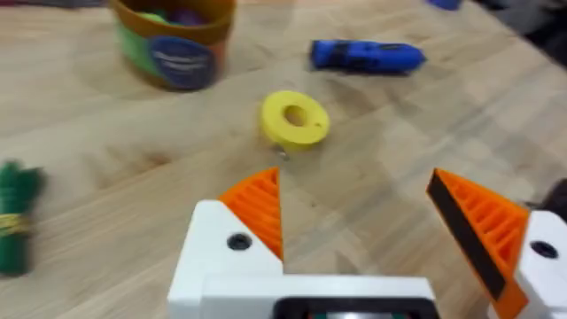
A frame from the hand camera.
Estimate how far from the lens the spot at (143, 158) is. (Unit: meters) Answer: 0.342m or so.
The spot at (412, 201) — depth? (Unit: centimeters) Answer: Roughly 41.0cm.
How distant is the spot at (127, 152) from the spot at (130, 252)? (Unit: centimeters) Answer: Roughly 10.8cm in a straight line.
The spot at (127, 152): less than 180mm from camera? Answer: No.
